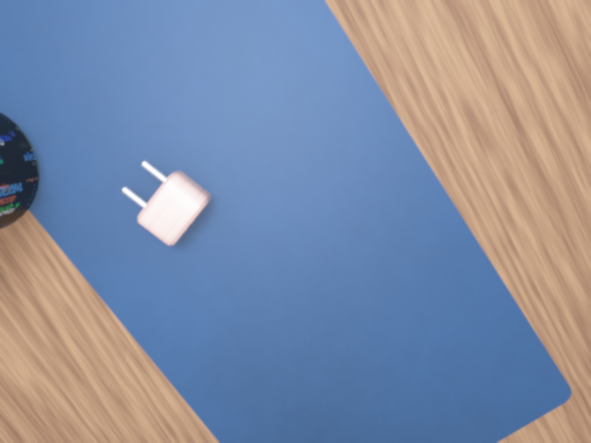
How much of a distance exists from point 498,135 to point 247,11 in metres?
0.160

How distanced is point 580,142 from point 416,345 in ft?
0.511

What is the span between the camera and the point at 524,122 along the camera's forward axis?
286 millimetres

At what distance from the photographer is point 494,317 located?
1.017 ft

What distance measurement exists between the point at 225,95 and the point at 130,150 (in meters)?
0.064

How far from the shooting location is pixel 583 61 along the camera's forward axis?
0.915 ft

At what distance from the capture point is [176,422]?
12.76 inches

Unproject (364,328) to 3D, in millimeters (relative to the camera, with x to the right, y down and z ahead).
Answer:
(43, 67, 311)

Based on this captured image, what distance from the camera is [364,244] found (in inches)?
11.80

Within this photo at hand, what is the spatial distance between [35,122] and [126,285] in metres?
0.109

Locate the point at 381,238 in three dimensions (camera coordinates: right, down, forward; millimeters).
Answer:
(52, 10, 299)

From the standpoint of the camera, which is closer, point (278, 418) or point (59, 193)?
point (59, 193)

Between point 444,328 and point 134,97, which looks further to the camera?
point 444,328

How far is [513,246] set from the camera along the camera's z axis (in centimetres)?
30.1

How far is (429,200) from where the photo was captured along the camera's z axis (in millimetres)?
295

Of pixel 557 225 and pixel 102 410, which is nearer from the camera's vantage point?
pixel 557 225

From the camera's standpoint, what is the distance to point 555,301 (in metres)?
0.308
